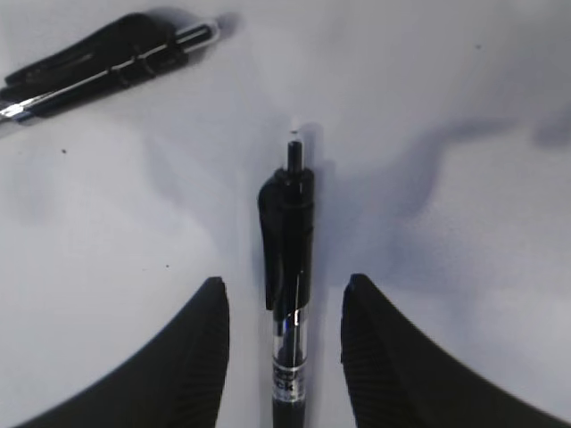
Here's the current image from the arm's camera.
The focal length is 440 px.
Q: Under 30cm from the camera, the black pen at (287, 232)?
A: Yes.
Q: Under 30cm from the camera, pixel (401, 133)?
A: Yes.
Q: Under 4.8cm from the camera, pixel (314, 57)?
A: No.
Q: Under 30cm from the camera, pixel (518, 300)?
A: Yes.
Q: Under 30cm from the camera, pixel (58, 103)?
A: Yes.
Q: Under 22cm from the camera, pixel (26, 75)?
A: Yes.
